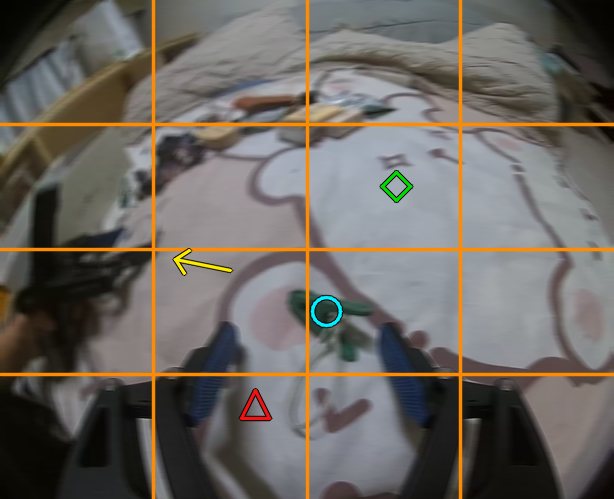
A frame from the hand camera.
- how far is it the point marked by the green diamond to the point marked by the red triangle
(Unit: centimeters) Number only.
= 18.8
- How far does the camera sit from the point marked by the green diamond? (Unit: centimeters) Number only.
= 18.3
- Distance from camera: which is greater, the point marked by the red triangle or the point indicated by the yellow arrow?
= point indicated by the yellow arrow
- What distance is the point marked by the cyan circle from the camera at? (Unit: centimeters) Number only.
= 12.3
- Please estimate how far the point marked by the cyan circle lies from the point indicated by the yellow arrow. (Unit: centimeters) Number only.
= 14.4
